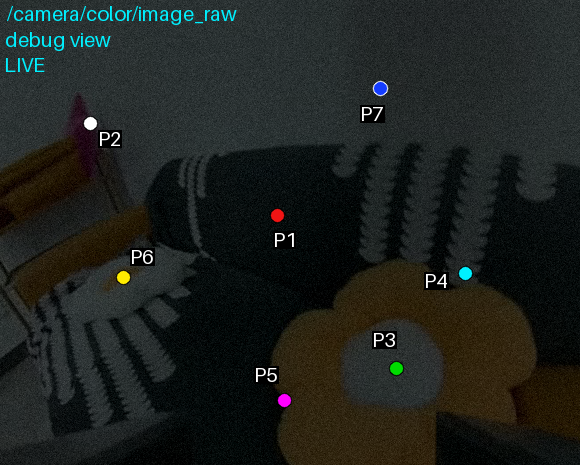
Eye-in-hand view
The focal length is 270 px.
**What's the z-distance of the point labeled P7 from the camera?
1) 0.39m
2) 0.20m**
1

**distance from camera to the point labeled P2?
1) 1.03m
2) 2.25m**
1

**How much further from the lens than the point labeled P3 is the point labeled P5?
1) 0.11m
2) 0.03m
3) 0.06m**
3

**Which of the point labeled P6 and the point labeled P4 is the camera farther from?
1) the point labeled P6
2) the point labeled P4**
1

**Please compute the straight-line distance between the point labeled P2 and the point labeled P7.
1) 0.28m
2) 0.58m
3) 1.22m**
3

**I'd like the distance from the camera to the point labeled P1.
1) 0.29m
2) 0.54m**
2

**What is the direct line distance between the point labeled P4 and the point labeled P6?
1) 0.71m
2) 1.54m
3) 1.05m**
1

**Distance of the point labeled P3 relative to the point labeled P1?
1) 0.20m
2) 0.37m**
2

